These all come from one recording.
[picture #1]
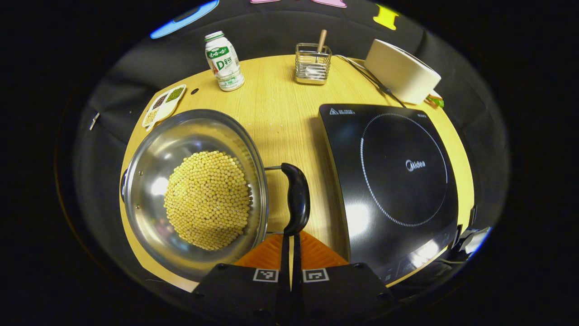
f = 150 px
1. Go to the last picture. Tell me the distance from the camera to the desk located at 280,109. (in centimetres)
26.2 centimetres
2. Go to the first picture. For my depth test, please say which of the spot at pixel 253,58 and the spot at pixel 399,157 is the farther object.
The spot at pixel 253,58
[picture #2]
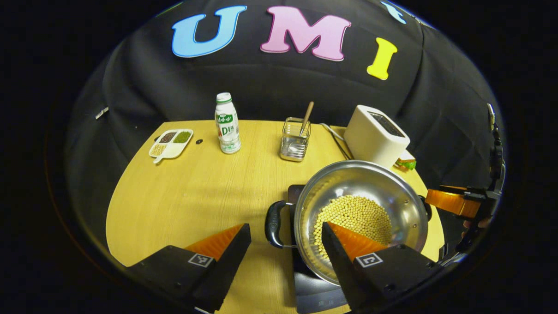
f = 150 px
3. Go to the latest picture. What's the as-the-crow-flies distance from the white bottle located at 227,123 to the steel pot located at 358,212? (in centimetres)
39.0 centimetres
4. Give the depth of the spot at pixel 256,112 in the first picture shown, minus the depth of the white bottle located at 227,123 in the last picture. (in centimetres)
-10.4 centimetres
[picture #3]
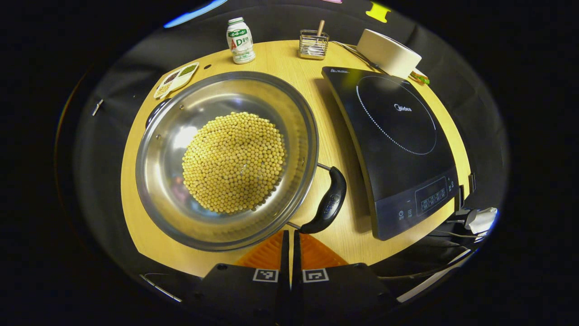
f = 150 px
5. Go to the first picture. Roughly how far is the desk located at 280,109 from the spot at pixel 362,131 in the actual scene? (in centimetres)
16.2 centimetres
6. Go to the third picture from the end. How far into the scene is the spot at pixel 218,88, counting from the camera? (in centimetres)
30.2 centimetres
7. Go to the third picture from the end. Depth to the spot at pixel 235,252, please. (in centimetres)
15.3 centimetres
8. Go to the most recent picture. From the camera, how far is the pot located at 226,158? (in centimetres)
20.4 centimetres
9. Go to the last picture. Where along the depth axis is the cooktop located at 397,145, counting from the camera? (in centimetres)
17.1 centimetres
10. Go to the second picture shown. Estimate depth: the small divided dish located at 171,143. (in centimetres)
42.6 centimetres
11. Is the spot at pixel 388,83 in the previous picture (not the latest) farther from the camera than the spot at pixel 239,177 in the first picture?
Yep
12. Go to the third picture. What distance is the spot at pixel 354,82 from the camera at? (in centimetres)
20.2 centimetres
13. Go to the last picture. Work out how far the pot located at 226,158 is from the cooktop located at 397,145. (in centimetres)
26.0 centimetres
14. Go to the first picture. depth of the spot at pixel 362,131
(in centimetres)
17.4 centimetres
